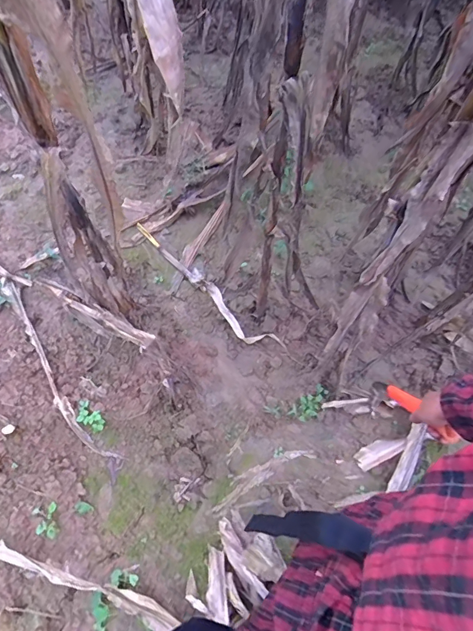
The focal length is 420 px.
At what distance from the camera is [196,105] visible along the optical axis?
2015 mm

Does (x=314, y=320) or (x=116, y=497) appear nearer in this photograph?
(x=116, y=497)

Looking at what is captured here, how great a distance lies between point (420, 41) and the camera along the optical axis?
209.4 cm

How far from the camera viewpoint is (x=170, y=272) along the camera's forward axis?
151.6 cm

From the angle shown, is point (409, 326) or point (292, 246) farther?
point (409, 326)

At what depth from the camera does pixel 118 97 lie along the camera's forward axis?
6.531ft

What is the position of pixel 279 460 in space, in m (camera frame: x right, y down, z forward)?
(0.124, 0.421, 1.247)

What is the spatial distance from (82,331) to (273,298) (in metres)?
0.649

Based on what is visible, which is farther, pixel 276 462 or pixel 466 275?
pixel 466 275

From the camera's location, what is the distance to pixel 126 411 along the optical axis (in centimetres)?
122.5

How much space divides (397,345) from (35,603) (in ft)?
4.003

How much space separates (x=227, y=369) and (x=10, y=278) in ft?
2.609

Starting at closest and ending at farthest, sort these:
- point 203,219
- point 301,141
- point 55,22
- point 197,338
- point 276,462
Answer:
1. point 55,22
2. point 301,141
3. point 276,462
4. point 197,338
5. point 203,219

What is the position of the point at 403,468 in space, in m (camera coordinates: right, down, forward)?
(0.479, 0.441, 1.252)

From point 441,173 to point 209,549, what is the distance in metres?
1.034

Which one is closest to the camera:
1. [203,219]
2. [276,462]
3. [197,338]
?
[276,462]

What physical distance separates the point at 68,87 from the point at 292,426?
106.2cm

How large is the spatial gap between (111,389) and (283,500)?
0.589m

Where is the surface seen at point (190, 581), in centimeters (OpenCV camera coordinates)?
(-12.0, 67.7, 109.0)

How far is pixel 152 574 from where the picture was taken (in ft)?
3.537

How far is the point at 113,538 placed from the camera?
3.655 feet

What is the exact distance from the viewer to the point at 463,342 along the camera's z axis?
1387 mm

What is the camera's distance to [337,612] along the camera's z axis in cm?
37.6
